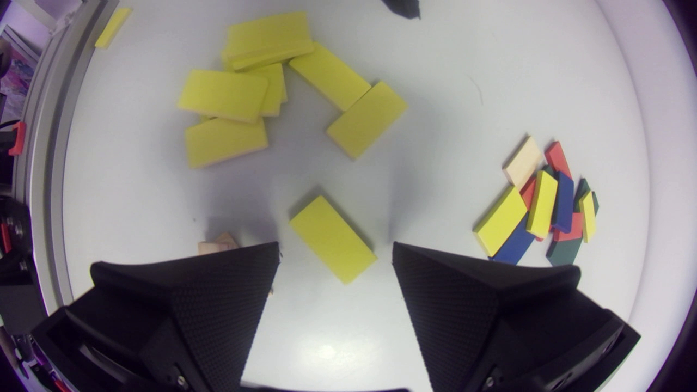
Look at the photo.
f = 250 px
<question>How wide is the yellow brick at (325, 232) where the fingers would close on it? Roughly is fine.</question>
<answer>2 cm</answer>
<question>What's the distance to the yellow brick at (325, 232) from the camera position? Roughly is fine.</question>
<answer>12 cm</answer>
